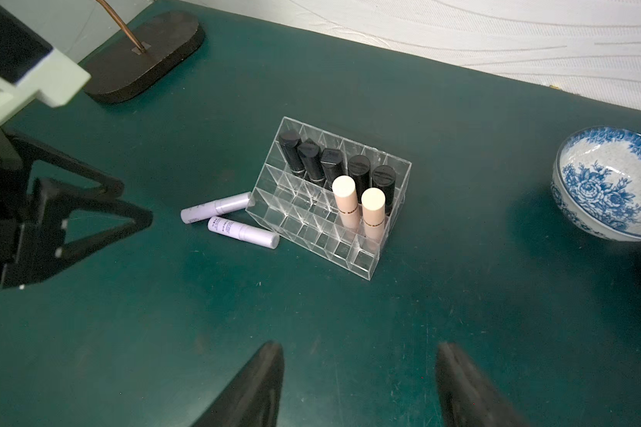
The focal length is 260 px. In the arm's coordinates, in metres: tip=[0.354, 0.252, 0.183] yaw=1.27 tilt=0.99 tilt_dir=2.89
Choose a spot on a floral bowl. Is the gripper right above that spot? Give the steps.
Floral bowl: at (626, 191)
Where the gripper would land: (365, 366)
Offset right in the picture ≈ 0.281 m
Offset up in the picture ≈ 0.155 m
Picture right, in the arm's axes = (cos(yaw), sin(yaw)) = (cos(1.27), sin(1.27)) = (0.296, 0.955)
Picture up, in the arm's axes = (-sin(yaw), cos(yaw)) = (-0.955, 0.296)
Move = offset right * picture right + offset up * picture up = 0.281 * (0.296, 0.955) + 0.155 * (-0.955, 0.296) = (-0.065, 0.314) m
Target = tip + move = (0.354, 0.252) + (-0.065, 0.314) = (0.289, 0.566) m
Distance to move = sqrt((-0.065)^2 + 0.314^2) = 0.321 m
Lined up (within 0.02 m)? 0.321 >= 0.02, so no
